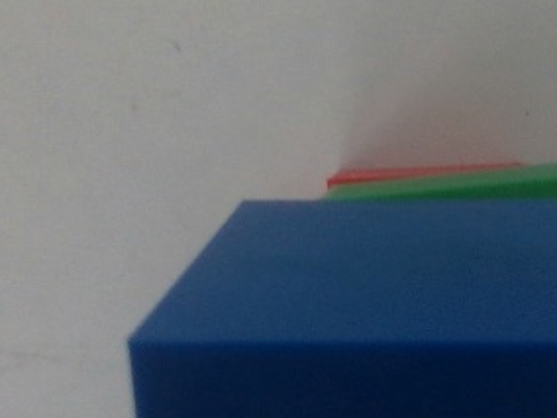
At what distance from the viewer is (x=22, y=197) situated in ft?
0.82

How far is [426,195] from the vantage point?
0.21m

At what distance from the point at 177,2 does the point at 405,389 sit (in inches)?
6.88

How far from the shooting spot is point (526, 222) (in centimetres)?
13.6

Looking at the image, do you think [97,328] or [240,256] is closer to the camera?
[240,256]

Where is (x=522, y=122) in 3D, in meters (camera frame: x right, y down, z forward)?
(0.065, -0.023, 0.233)

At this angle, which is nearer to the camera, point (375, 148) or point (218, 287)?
point (218, 287)

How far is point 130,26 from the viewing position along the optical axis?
0.25 meters

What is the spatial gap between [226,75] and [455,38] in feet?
0.20

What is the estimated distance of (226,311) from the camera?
0.333 ft

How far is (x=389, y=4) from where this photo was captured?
0.775ft

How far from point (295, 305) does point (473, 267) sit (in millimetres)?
27

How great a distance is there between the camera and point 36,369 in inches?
9.98

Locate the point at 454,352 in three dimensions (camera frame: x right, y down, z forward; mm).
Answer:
(18, 15, 88)

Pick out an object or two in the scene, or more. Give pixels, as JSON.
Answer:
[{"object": "green cube", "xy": [522, 193]}]

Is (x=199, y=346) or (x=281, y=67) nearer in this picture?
(x=199, y=346)

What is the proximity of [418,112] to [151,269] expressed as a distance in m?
0.08

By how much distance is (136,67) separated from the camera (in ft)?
0.81
